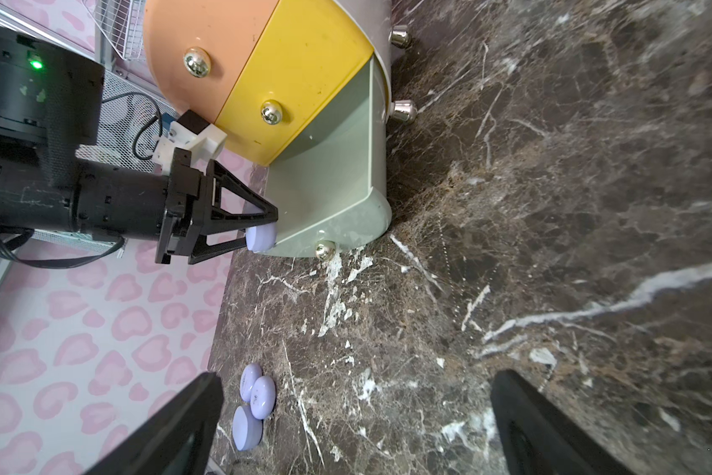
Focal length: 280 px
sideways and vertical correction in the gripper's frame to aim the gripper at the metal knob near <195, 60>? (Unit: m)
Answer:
It's 0.132 meters to the left and 0.100 meters up in the gripper's frame.
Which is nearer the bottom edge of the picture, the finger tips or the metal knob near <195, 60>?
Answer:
The finger tips are nearer the bottom of the picture than the metal knob near <195, 60>.
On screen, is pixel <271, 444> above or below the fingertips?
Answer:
In the image, pixel <271, 444> is below the fingertips.
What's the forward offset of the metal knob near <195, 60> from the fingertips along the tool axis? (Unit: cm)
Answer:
Still 20.2 centimeters.
